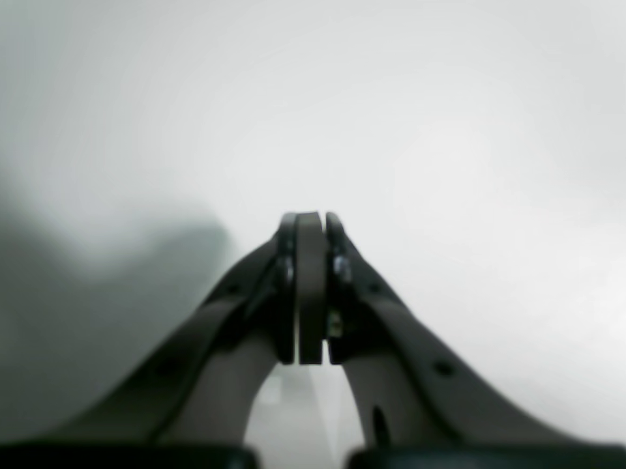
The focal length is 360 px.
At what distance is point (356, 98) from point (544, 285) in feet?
0.427

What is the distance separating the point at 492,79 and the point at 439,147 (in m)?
0.043

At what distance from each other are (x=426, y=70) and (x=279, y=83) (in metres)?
0.076

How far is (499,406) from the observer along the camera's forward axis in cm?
5.6

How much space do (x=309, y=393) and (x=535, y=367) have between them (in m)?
0.110

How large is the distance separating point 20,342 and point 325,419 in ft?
0.584

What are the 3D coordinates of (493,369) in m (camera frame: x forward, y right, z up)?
(0.169, 0.086, -0.064)

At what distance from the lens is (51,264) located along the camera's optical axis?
0.642 feet

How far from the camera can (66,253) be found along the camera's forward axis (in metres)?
0.196

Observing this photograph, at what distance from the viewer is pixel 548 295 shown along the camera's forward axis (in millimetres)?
168

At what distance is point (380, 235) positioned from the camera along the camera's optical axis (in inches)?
7.05

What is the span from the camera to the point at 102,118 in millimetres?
197

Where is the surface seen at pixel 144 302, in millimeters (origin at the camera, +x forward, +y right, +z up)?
(192, -93, -37)

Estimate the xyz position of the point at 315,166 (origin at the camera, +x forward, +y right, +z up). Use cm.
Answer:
(18.5, 0.1, 3.5)

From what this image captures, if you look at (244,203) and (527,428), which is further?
(244,203)

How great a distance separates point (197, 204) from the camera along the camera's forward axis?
0.190 m

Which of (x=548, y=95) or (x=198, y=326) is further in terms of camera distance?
(x=548, y=95)

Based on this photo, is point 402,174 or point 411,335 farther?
point 402,174

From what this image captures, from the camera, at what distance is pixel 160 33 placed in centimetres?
19.6

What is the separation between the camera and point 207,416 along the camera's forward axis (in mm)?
64

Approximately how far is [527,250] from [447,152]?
0.061 m

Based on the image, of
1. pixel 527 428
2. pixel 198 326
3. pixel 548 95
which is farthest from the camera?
pixel 548 95

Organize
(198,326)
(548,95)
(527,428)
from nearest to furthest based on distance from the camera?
1. (527,428)
2. (198,326)
3. (548,95)
